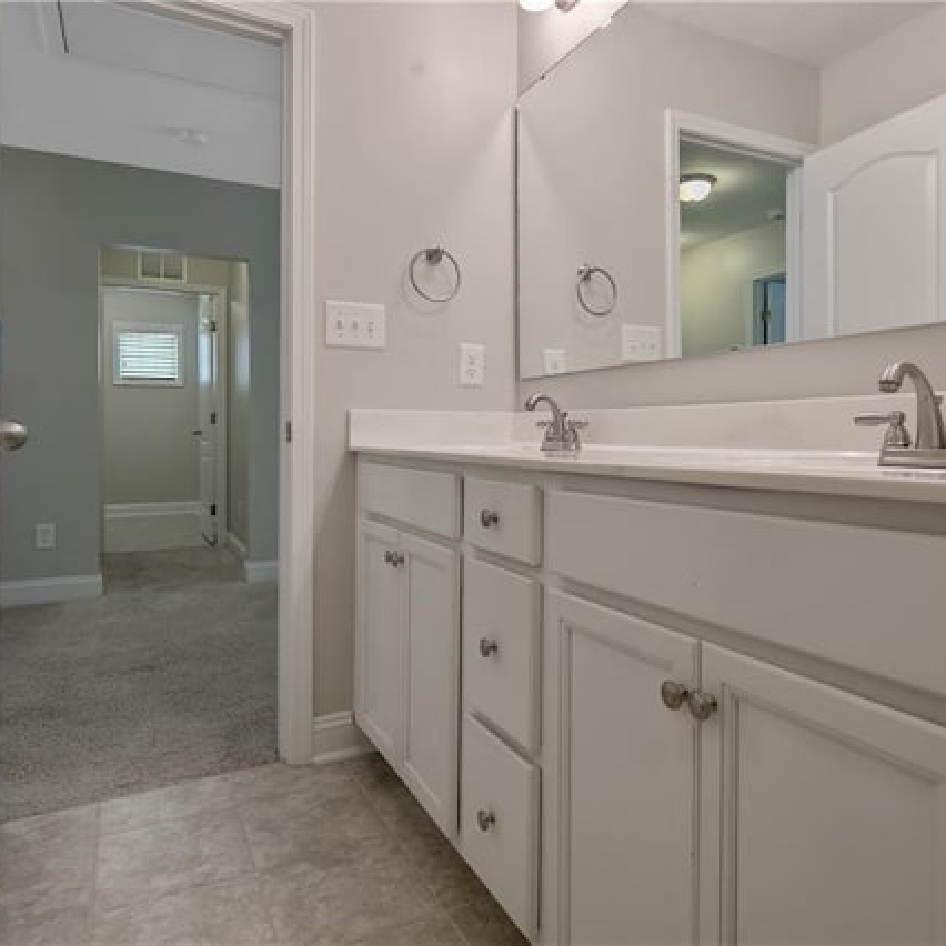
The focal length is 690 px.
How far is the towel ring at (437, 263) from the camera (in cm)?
195.3
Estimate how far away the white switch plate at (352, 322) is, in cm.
185.8
